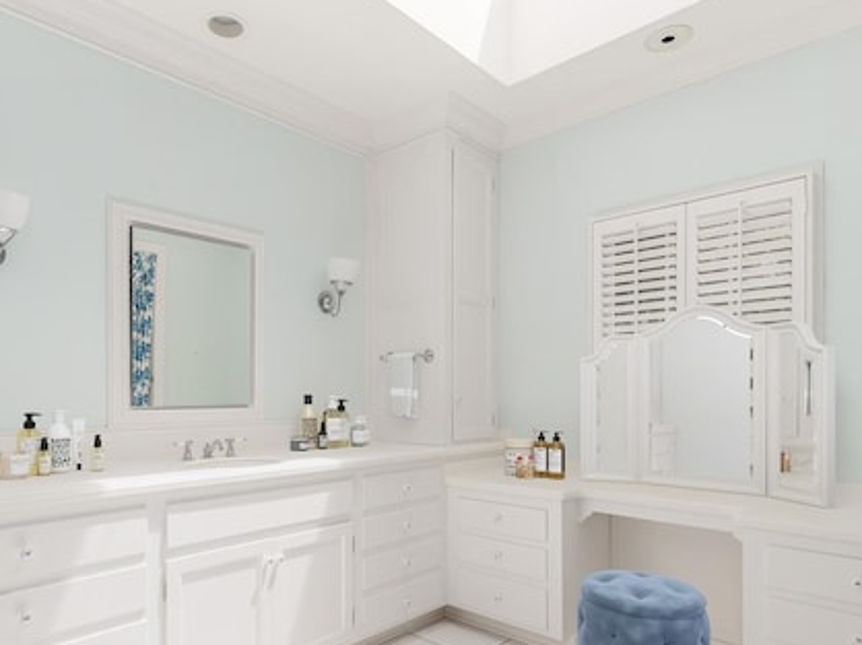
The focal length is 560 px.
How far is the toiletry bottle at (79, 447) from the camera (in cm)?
215.5
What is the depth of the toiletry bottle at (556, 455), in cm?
289.5
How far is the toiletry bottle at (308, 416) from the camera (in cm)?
305.5
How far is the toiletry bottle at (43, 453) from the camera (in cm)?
203.9
